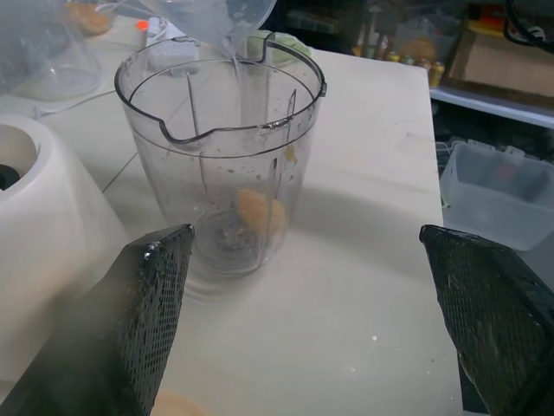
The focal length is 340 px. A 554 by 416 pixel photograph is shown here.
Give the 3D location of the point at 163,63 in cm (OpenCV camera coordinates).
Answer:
(-7.9, -10.2, 23.9)

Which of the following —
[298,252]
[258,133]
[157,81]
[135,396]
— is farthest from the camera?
[298,252]

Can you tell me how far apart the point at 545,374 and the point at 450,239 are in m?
0.04

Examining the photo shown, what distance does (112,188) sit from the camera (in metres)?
0.38

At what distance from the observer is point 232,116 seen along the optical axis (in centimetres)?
29.0

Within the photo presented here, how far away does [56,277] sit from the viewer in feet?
0.69

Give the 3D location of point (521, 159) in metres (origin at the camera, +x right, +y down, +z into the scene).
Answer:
(0.871, -0.170, 1.193)

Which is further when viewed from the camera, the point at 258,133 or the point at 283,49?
the point at 283,49

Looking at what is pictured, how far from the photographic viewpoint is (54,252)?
202mm

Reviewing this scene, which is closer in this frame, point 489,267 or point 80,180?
point 489,267

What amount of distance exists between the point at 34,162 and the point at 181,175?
0.315 ft

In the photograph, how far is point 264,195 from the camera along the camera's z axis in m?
0.22

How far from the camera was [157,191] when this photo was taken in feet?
0.73

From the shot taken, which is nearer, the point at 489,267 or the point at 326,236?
the point at 489,267

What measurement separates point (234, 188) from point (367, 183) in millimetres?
248

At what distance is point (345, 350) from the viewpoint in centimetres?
27.1

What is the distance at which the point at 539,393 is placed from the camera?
5.6 cm

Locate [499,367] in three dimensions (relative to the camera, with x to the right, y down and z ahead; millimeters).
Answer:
(44, 31, 66)

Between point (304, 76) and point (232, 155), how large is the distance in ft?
0.29

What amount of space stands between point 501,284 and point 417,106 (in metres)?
0.56

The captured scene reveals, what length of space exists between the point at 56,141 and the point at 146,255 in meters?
0.19

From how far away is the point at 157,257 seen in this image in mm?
71

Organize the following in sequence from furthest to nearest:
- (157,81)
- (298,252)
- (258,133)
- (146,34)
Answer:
(146,34) → (298,252) → (157,81) → (258,133)
